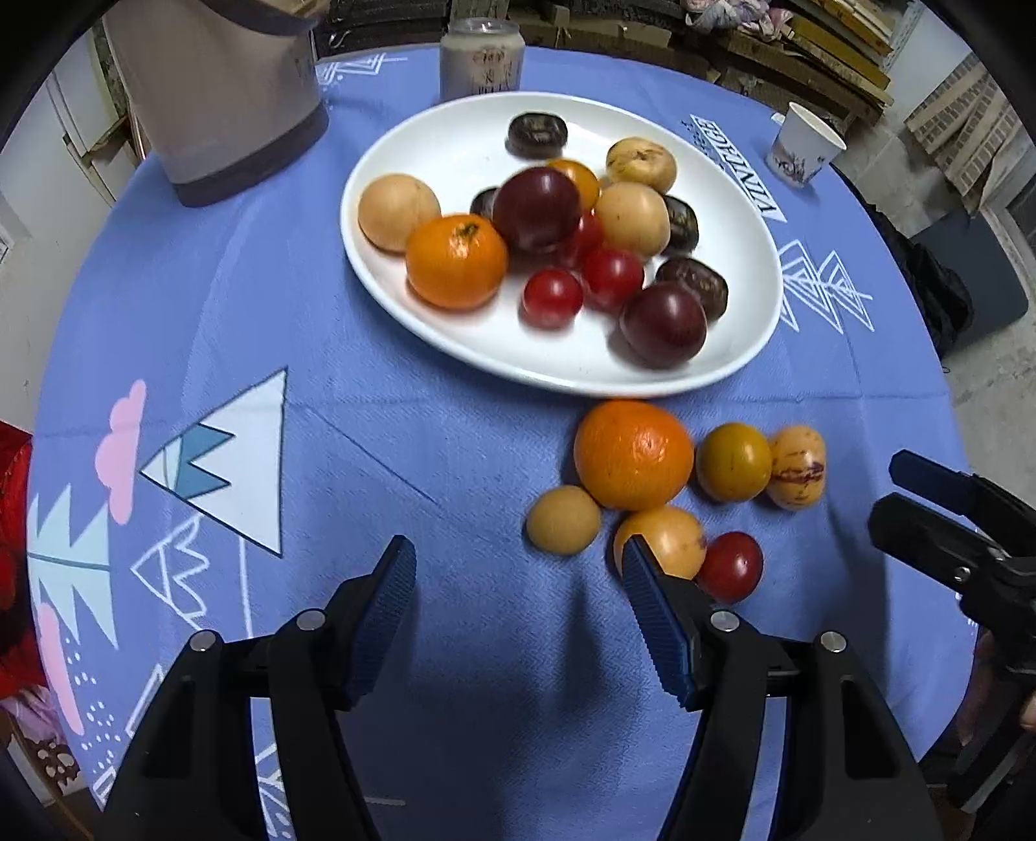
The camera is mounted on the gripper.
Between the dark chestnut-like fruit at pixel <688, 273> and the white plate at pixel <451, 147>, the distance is 7.1 inches.
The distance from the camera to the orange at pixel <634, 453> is 5.4 inches.
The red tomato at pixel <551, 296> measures 1.1 inches across.
